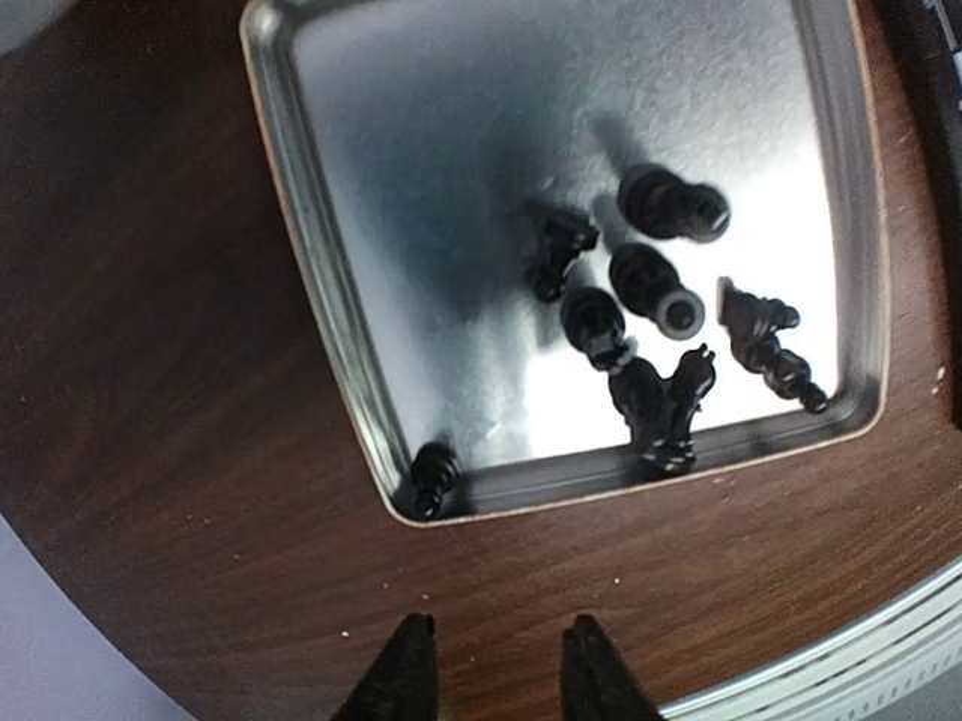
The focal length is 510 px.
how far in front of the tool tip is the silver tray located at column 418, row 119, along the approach 0.079 m
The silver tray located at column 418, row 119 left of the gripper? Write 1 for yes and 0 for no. 1
